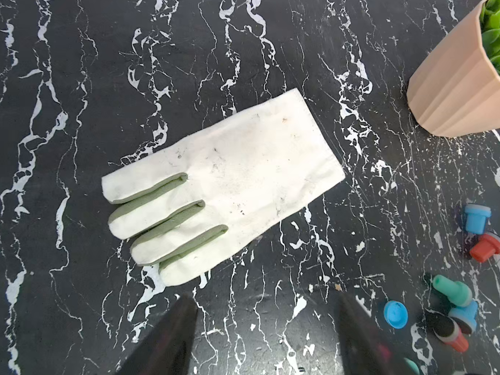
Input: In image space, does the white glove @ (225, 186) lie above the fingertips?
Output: yes
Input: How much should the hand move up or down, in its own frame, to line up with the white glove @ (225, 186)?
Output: 5.5 cm down
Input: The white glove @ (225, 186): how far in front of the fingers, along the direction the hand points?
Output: around 17.7 cm
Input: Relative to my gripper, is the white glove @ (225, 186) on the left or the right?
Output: left
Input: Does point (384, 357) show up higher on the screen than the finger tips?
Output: no
